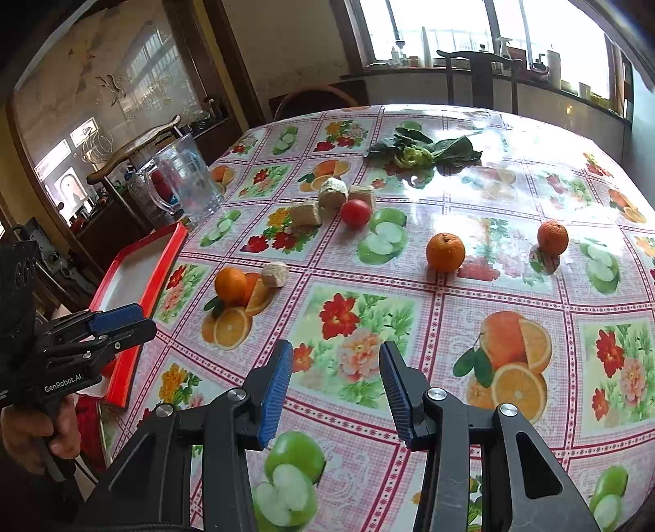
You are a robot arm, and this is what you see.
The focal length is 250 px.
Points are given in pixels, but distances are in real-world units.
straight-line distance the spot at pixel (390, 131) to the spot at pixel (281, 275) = 33.4 cm.
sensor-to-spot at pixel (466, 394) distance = 13.9 cm.
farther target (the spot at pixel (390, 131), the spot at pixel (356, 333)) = The spot at pixel (390, 131).
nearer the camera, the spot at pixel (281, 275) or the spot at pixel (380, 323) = The spot at pixel (380, 323).
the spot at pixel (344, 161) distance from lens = 37.3 cm.
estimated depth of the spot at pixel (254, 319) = 22.2 cm.
